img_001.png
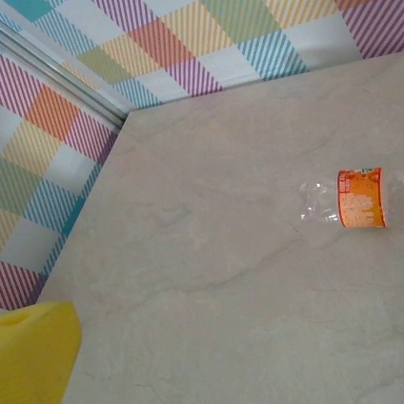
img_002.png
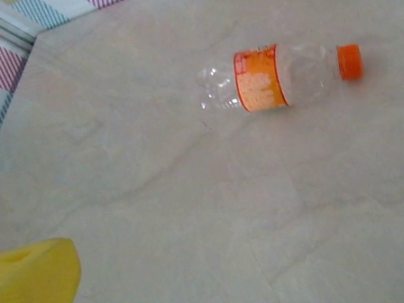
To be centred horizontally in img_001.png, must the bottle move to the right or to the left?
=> left
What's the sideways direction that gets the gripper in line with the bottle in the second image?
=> right
